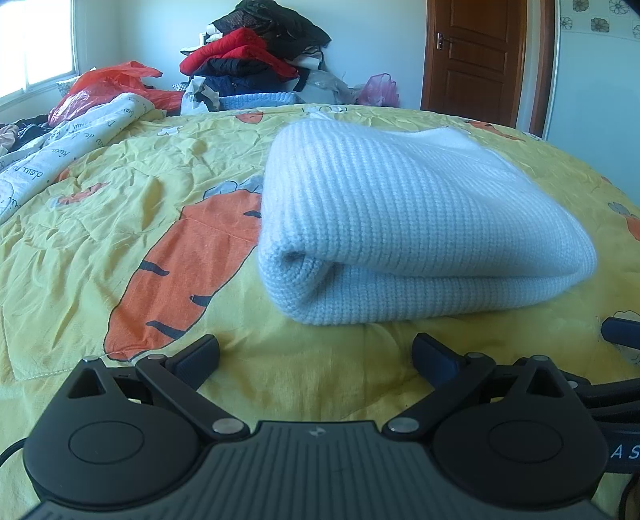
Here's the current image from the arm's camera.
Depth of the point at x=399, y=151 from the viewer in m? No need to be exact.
0.15 meters.
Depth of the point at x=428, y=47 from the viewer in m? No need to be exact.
1.72 meters.
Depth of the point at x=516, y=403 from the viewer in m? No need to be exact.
0.06 meters.
